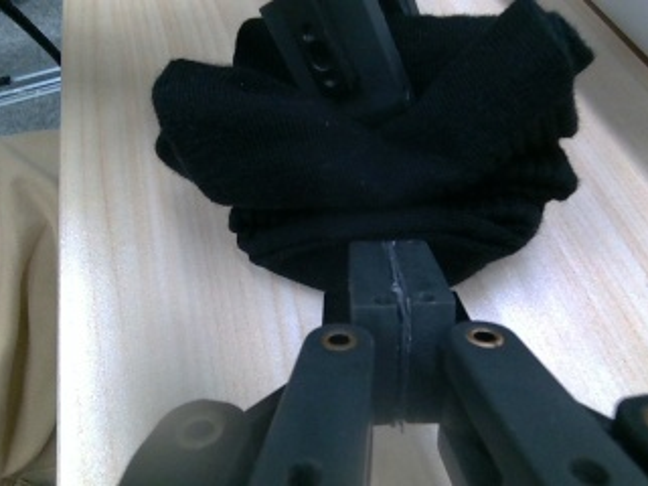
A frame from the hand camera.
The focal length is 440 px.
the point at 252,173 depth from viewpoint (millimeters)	95
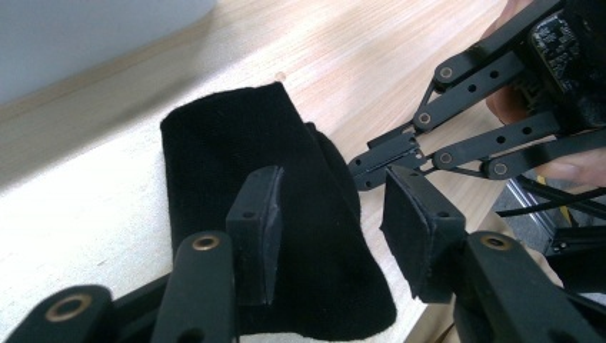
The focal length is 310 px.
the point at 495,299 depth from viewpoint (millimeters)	52
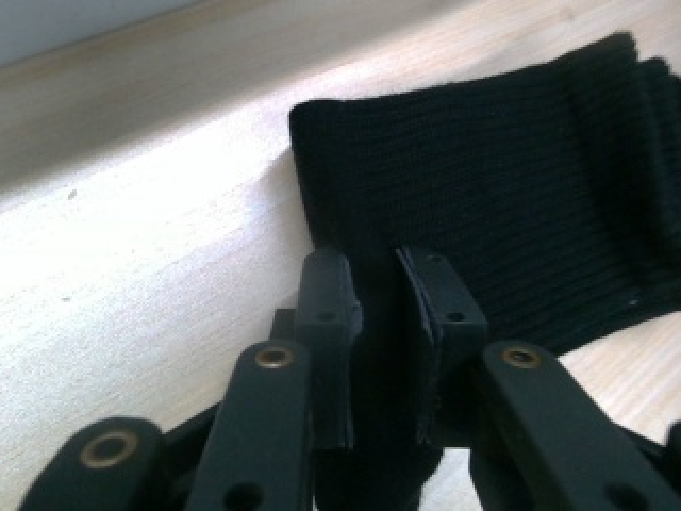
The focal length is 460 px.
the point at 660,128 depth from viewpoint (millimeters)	120
